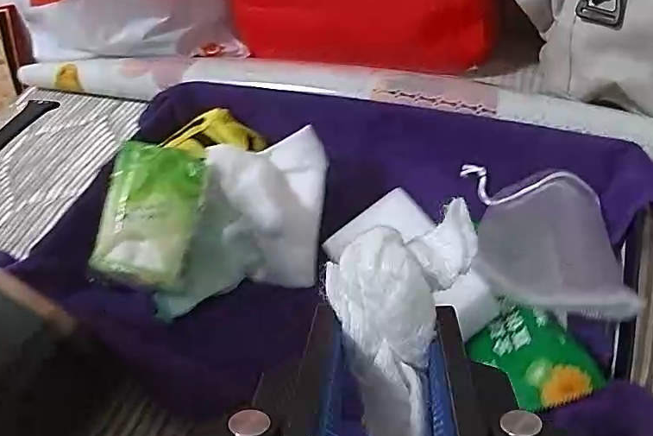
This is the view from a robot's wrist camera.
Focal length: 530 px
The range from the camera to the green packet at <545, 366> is 0.21 meters.
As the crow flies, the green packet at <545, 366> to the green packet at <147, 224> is 0.21 meters.
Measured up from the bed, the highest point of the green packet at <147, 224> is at 0.07 meters.
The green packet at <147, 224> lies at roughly 0.26 meters from the camera.
